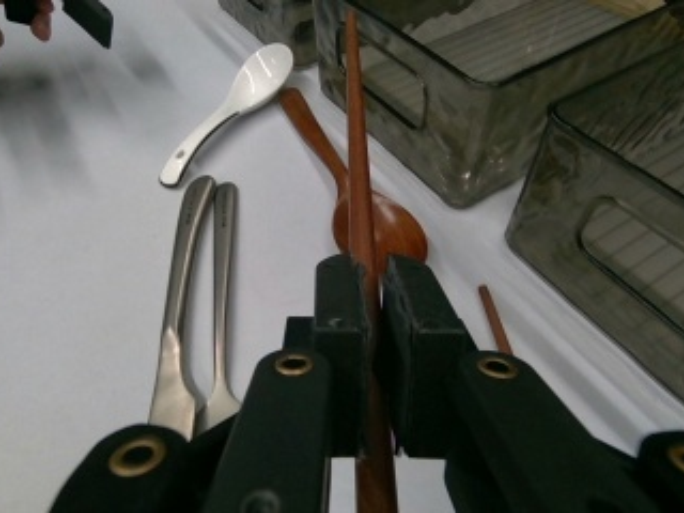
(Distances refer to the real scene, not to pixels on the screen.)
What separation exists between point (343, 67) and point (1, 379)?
0.25 metres

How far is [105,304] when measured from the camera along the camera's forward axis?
0.748 feet

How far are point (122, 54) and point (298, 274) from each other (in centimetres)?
28.8

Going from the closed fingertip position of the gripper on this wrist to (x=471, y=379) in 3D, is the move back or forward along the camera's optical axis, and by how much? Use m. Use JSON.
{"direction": "back", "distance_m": 0.046}

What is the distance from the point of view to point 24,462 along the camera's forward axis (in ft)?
0.59

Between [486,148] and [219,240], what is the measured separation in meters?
0.14

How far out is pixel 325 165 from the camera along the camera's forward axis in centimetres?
27.8

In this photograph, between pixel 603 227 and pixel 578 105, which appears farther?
pixel 603 227

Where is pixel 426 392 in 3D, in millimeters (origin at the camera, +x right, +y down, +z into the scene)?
(13, 21, 74)

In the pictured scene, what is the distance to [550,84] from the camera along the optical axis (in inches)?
8.48

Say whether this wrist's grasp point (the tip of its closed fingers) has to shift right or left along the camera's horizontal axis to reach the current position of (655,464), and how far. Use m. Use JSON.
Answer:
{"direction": "right", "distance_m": 0.031}

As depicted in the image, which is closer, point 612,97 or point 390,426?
point 390,426

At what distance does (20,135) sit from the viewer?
1.061 feet

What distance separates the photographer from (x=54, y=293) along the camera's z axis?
23.4 centimetres

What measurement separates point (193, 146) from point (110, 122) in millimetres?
91

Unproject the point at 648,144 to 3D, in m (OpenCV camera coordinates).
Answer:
(0.169, -0.062, 0.263)

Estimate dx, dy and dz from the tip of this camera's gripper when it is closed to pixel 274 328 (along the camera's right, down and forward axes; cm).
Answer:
(-3.5, 2.7, 10.2)

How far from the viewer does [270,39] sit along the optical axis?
14.08 inches

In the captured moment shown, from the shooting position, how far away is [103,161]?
0.979ft

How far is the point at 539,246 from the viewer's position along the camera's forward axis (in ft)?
0.70

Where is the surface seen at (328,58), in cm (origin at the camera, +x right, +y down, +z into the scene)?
(-0.9, -12.8, 30.0)

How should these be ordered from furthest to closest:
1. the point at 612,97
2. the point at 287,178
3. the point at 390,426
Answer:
the point at 287,178, the point at 612,97, the point at 390,426

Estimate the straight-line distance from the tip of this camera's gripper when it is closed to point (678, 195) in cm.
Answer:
11.1

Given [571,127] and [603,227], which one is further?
[603,227]

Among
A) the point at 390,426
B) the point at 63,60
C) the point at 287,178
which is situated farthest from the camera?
the point at 63,60

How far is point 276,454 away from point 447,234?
0.20 m

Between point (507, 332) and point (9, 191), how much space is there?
30.6cm
